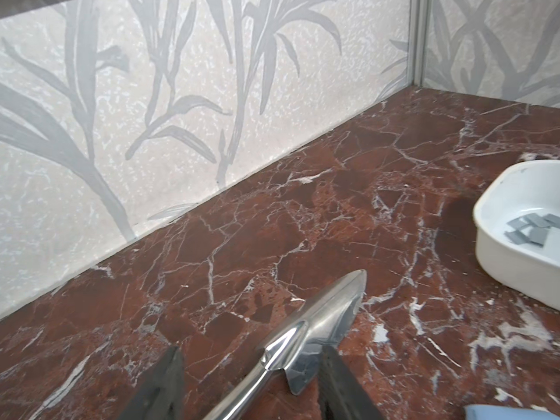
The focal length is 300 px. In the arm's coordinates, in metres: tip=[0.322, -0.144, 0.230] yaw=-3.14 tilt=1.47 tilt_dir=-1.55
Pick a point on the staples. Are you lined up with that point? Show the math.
Staples: pixel (534, 231)
Going straight down, the gripper lands: below the image
Offset right in the image ≈ 0.307 m
Offset up in the image ≈ 0.220 m
Image right, in the arm's axes = (cos(yaw), sin(yaw)) = (cos(-3.14), sin(-3.14)) = (-1.000, -0.002)
Image up, in the arm's axes = (-sin(yaw), cos(yaw)) = (0.002, -1.000)
Move = offset right · image right + offset up · image up = 0.307 · (-1.000, -0.002) + 0.220 · (0.002, -1.000) = (-0.307, -0.221) m
New position = tip + move = (0.322, -0.144) + (-0.307, -0.221) = (0.015, -0.365) m
Length of the move = √((-0.307)² + (-0.221)²) = 0.378 m
Lined up (within 0.02 m)? 0.378 ≥ 0.02, so no
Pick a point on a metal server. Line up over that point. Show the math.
Metal server: pixel (322, 319)
Going straight down, the gripper lands: below the image
Offset right in the image ≈ 0.037 m
Offset up in the image ≈ 0.147 m
Image right, in the arm's axes = (cos(yaw), sin(yaw)) = (cos(-3.14), sin(-3.14)) = (-1.000, -0.002)
Image up, in the arm's axes = (-sin(yaw), cos(yaw)) = (0.002, -1.000)
Move = offset right · image right + offset up · image up = 0.037 · (-1.000, -0.002) + 0.147 · (0.002, -1.000) = (-0.037, -0.147) m
New position = tip + move = (0.322, -0.144) + (-0.037, -0.147) = (0.285, -0.291) m
Length of the move = √((-0.037)² + (-0.147)²) = 0.152 m
Lined up before moving (within 0.02 m)? 0.152 ≥ 0.02, so no
